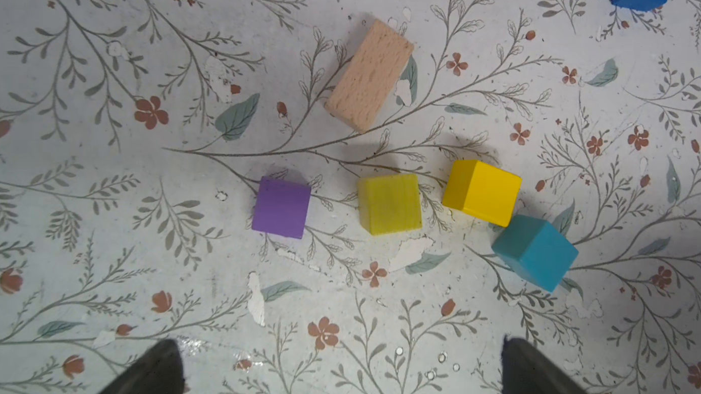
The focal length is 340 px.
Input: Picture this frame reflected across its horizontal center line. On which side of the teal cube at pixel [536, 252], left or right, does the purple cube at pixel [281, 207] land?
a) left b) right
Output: a)
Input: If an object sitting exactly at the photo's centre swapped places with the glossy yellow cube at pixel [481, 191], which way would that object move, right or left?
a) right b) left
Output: a)
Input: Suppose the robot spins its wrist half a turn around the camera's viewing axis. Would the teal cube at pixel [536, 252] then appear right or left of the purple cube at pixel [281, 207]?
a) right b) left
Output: b)
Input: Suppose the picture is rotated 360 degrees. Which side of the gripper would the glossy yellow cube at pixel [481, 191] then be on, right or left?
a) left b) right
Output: b)
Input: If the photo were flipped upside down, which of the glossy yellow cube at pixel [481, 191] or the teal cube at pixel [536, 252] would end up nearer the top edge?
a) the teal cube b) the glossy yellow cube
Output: a)
